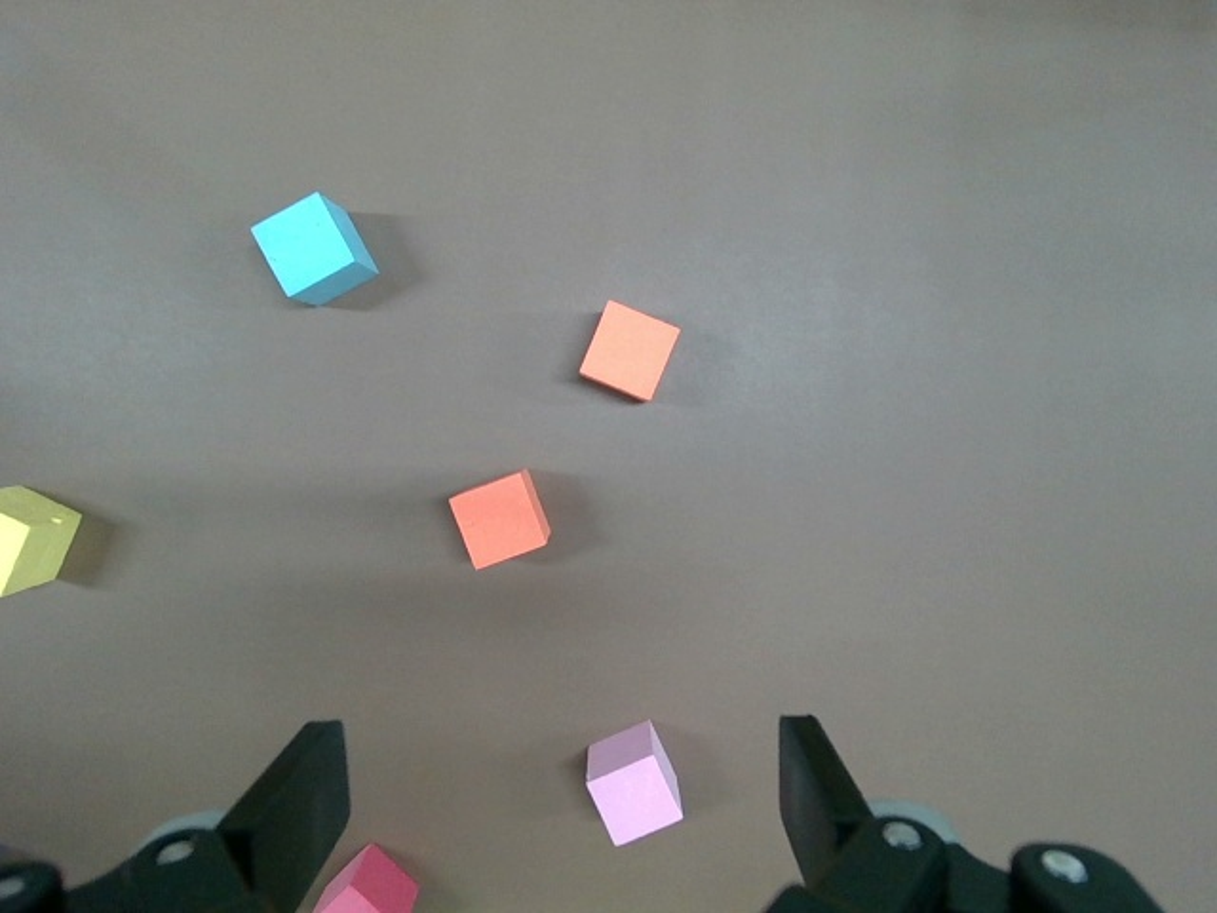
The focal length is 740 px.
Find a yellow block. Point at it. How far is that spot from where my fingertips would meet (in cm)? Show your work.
Where the fingertips would meet: pixel (564, 727), depth ~ 16.4 cm
Yellow block: pixel (40, 527), depth ~ 58.0 cm
Forward = object depth - fingertip depth = 58.0 - 16.4 = 41.6 cm
Right of the fingertips ~ -44.4 cm
Down from the fingertips ~ -0.5 cm
Total distance = sqrt(forward**2 + right**2 + down**2) = sqrt(41.6**2 + (-44.4)**2 + (-0.5)**2) = 60.8 cm
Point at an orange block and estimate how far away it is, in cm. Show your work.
Pixel: (632, 347)
Opposite edges: (614, 389), (645, 313)
Apparent size = sqrt((645 - 614)**2 + (389 - 313)**2) = 82 px
True size ~ 6.2 cm
Distance from the camera = focal length * true size / apparent size = 740 * 6.2 / 82 = 56.0 cm
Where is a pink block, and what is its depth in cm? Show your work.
Pixel: (632, 778)
Opposite edges: (612, 737), (653, 831)
Apparent size = sqrt((653 - 612)**2 + (831 - 737)**2) = 103 px
True size ~ 8.0 cm
Distance from the camera = focal length * true size / apparent size = 740 * 8.0 / 103 = 57.5 cm
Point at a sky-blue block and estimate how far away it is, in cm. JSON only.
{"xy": [310, 242], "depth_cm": 55.0}
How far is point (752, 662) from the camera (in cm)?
64.0
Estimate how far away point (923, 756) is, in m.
0.648
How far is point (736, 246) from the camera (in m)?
0.613
